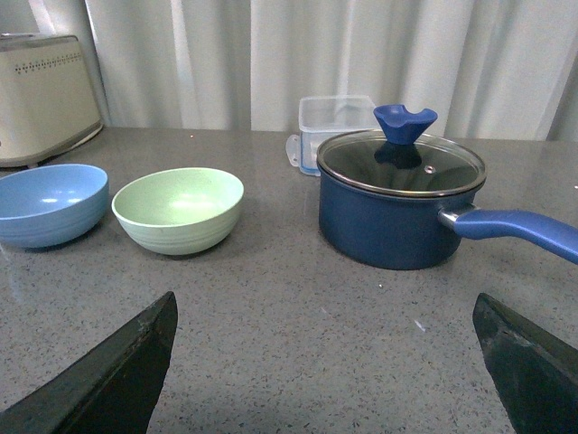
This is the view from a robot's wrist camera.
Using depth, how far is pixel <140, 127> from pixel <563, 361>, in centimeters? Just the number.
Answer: 82.2
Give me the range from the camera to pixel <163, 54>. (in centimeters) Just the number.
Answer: 68.9
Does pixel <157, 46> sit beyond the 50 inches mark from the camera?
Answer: No
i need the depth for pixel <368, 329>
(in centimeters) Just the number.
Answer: 28.6
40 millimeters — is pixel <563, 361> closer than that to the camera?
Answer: No
